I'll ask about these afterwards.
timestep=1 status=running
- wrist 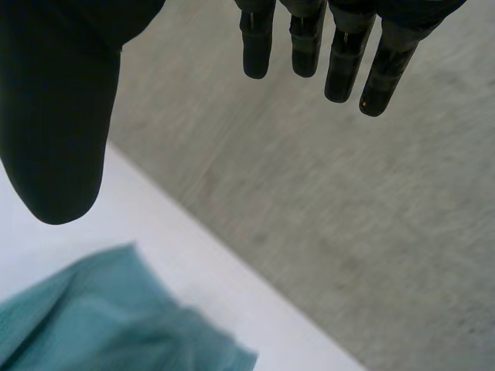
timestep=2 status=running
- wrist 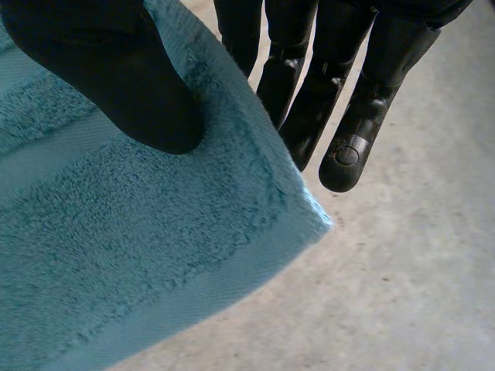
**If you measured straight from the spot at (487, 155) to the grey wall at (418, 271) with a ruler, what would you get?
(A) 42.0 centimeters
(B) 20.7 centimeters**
A

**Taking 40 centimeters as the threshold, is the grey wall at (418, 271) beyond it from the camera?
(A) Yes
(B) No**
A

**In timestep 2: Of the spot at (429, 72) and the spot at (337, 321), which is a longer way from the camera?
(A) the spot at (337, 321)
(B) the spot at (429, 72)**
B

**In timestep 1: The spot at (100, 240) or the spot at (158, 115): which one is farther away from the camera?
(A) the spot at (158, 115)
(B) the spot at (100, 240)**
A

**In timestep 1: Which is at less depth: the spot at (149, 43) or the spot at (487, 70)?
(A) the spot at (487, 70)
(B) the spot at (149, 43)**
A

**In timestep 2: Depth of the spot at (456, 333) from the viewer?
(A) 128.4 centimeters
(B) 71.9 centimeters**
B

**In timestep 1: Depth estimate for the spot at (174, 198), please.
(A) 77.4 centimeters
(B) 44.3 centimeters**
A

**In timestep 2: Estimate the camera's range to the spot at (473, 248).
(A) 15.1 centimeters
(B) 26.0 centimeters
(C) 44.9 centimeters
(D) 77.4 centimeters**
D

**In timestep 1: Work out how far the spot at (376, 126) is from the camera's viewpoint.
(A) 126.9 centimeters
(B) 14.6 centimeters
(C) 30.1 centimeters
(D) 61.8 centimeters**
D

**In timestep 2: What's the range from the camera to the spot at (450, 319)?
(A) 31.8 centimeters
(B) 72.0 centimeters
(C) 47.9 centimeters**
B

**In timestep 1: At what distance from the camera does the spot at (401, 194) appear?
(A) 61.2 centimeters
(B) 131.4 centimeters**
A

